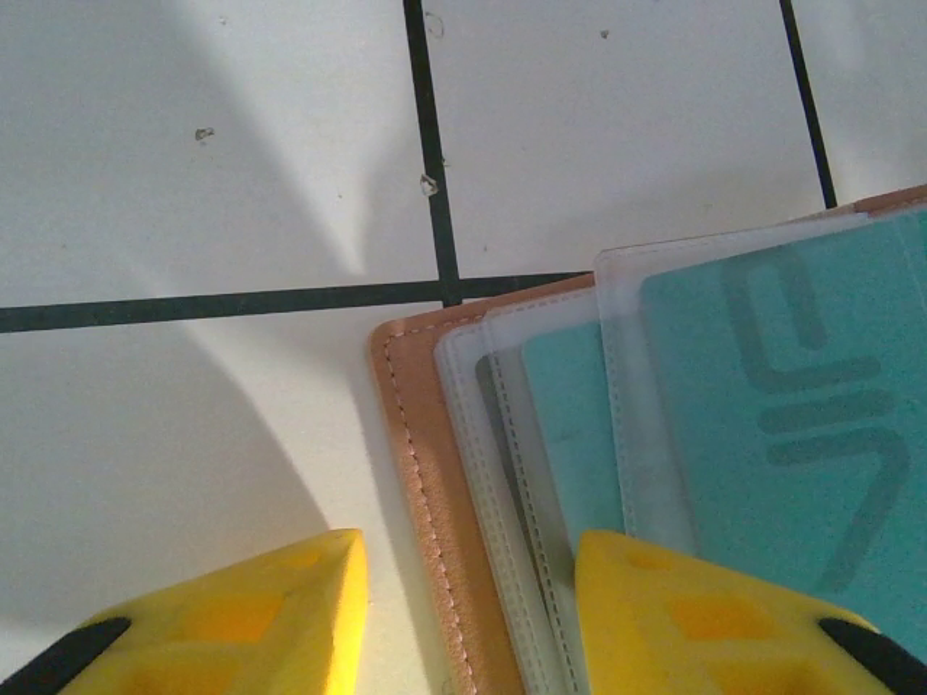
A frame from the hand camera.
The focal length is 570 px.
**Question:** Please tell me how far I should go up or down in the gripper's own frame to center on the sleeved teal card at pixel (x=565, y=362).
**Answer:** 0.9 in up.

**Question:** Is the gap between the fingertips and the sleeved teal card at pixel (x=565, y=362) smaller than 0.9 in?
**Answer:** No.

